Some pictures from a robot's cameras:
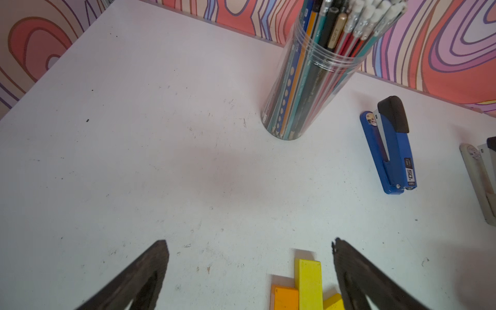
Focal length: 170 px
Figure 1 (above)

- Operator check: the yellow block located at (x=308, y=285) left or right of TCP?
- right
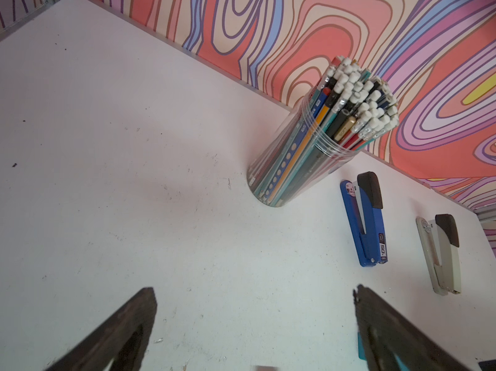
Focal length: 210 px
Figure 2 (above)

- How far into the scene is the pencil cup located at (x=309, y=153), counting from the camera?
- 22.1 centimetres
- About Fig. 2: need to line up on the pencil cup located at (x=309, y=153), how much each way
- right by 5.9 centimetres, up by 1.4 centimetres
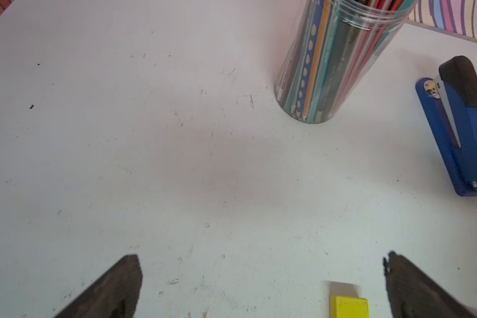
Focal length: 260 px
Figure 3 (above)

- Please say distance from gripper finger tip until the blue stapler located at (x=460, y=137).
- 30.1 centimetres
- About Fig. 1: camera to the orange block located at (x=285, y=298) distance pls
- 19.1 centimetres
